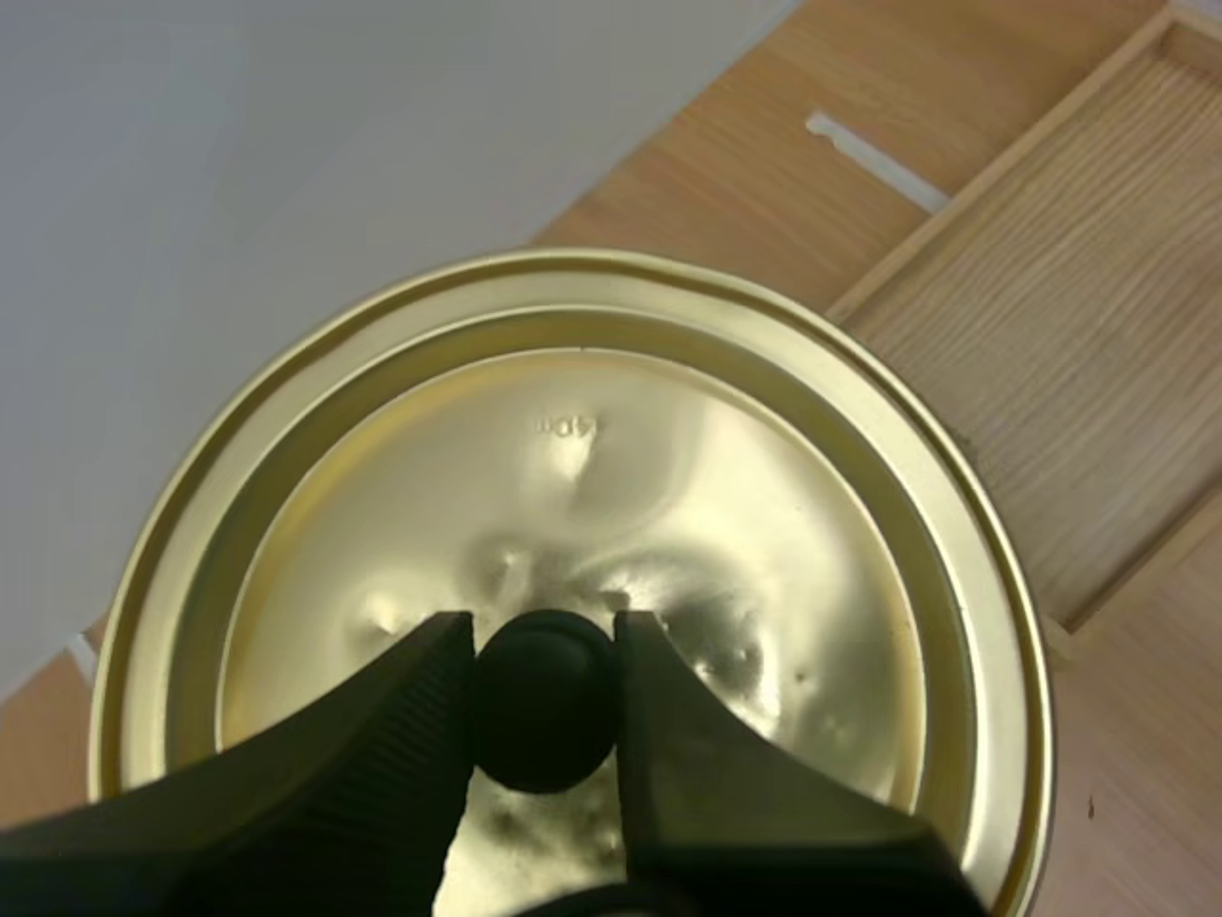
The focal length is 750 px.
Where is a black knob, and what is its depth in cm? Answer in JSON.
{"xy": [545, 717], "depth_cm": 11.7}
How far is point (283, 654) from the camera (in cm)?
14.7
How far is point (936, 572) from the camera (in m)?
0.132
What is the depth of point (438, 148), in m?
0.417
